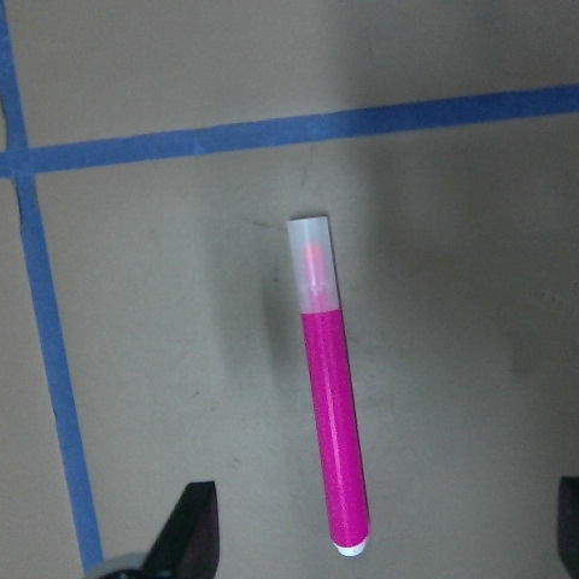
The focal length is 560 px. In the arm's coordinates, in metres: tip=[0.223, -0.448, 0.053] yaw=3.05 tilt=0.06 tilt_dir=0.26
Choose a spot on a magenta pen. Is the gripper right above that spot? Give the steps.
Magenta pen: at (334, 422)
Spot straight below the gripper: (381, 426)
Gap right in the picture: about -0.017 m
Gap up in the picture: about 0.002 m
Picture right, in the arm's axes = (cos(yaw), sin(yaw)) = (cos(3.05), sin(3.05)) = (-0.996, 0.091)
Picture up, in the arm's axes = (-sin(yaw), cos(yaw)) = (-0.091, -0.996)
Move = gap right * picture right + gap up * picture up = -0.017 * (-0.996, 0.091) + 0.002 * (-0.091, -0.996) = (0.017, -0.004) m
New position = tip + move = (0.223, -0.448) + (0.017, -0.004) = (0.240, -0.452) m
Length of the move = sqrt(0.017^2 + (-0.004)^2) = 0.017 m
Lined up (within 0.02 m)? 0.017 < 0.02, so yes
